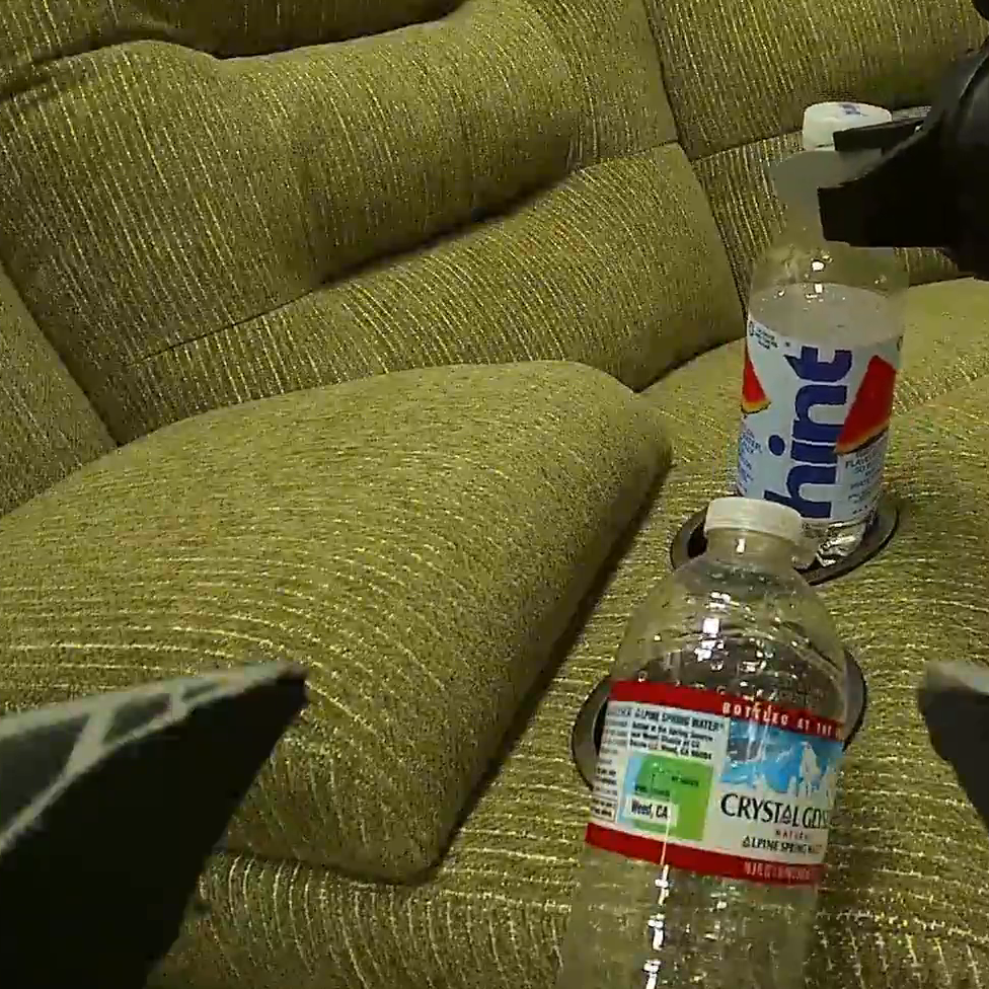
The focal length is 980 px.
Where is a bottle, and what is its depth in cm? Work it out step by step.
Location: (720, 742)
Opposite edges: (578, 881), (812, 917)
Apparent size = √((812 − 578)² + (917 − 881)²) = 237 px
True size ≈ 5.7 cm
Distance = focal length × true size ÷ apparent size = 980 × 5.7 ÷ 237 = 23.6 cm
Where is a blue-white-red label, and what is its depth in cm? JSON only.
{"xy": [820, 406], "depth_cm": 37.7}
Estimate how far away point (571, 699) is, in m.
0.389
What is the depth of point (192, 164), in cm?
69.9
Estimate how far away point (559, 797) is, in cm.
33.6
